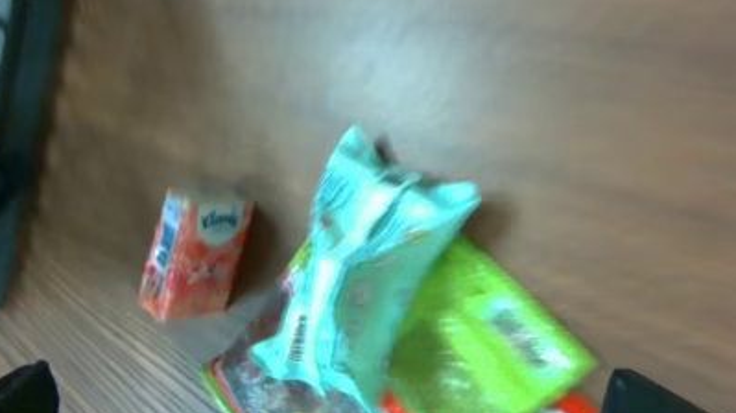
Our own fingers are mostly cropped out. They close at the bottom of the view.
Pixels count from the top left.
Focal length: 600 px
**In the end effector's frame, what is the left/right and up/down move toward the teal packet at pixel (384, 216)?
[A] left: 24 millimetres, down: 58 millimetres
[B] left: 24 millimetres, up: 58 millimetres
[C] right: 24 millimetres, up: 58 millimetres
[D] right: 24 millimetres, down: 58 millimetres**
[D]

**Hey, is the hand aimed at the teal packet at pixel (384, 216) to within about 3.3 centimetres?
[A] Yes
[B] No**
[B]

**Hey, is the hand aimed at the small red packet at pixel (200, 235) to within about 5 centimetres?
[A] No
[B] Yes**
[A]

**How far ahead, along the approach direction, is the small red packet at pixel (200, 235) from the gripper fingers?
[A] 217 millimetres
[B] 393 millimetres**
[A]

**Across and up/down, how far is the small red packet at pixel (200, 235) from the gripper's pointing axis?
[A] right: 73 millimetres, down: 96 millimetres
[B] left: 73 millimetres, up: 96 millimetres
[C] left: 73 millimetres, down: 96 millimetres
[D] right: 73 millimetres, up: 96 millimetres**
[C]

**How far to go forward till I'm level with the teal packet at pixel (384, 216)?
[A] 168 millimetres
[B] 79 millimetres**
[A]

